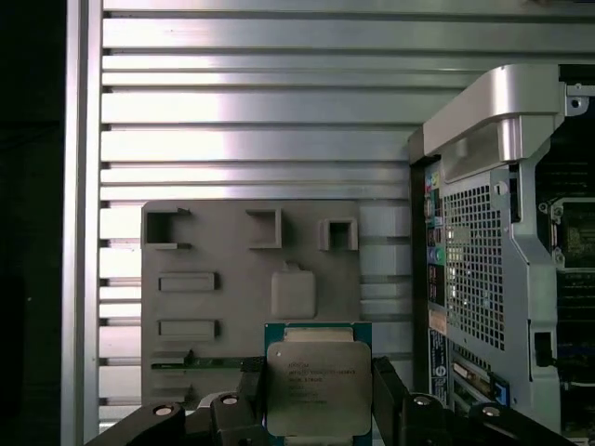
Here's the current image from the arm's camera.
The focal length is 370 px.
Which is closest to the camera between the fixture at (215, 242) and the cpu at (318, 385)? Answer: The cpu is in front.
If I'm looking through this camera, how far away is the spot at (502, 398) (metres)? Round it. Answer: 0.23 metres from the camera.
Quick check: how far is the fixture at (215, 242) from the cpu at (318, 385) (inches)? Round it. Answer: About 10 inches.
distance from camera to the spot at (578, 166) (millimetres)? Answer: 367 millimetres from the camera.
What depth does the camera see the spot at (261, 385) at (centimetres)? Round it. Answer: Maybe 14 centimetres.
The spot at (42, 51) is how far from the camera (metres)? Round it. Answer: Approximately 1.22 metres.
